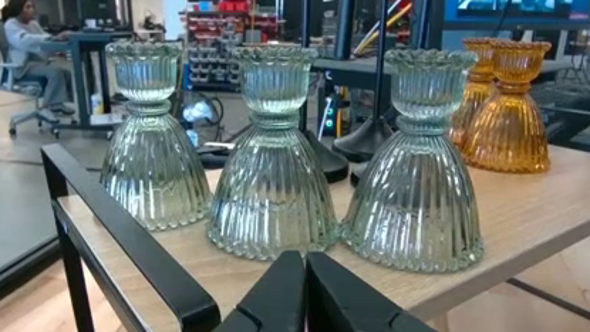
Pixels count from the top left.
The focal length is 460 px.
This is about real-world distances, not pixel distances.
How far is the spot at pixel (329, 302) from the spot at pixel (154, 153)?
Roughly 163 mm in a straight line.
How much more remote from the camera is the spot at pixel (149, 151) than the spot at pixel (270, 304)?
It's 147 mm deeper.
Would you say the spot at pixel (309, 277) is behind the spot at pixel (154, 153), depth-wise, from the camera's view? Return a boolean.
false
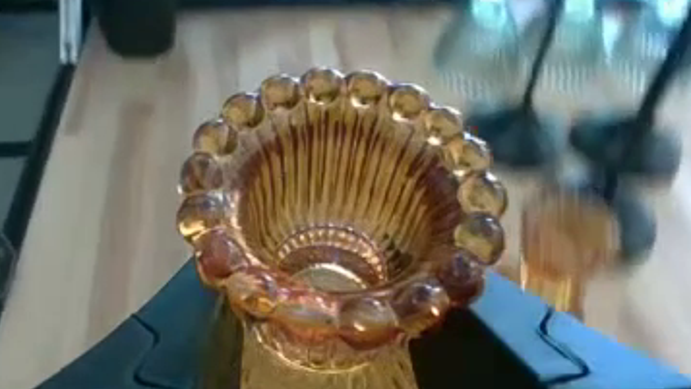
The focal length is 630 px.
How far is the spot at pixel (349, 328) from the spot at pixel (422, 148)?
Roughly 28 mm in a straight line.
How much more remote from the camera is the spot at pixel (140, 28) than the spot at pixel (378, 105)?
It's 582 mm deeper.
Would you say the spot at pixel (349, 328) is behind the spot at pixel (600, 240), depth-wise, from the camera's view? Return a boolean.
false
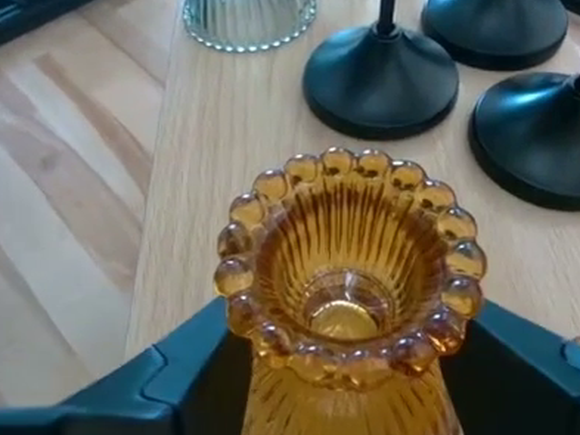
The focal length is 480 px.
How far is the spot at pixel (198, 275) from the spot at pixel (465, 372)?
Roughly 104 mm in a straight line.
How much more remote from the camera is the spot at pixel (506, 133) than the spot at pixel (366, 429)?
It's 90 mm deeper.
Would you say the spot at pixel (248, 204) is behind the spot at pixel (198, 275), depth-wise, from the camera's view? Return a boolean.
false
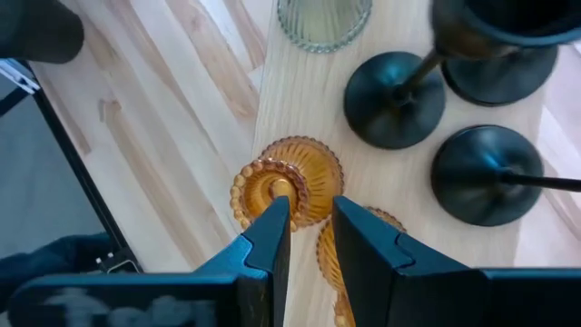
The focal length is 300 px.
How far is the spot at pixel (51, 217) from the spot at pixel (143, 89)?
Roughly 1447 mm in a straight line.
Would you say the spot at pixel (500, 250) is behind the spot at pixel (51, 217), depth-wise, from the camera's view? Return a boolean.
false
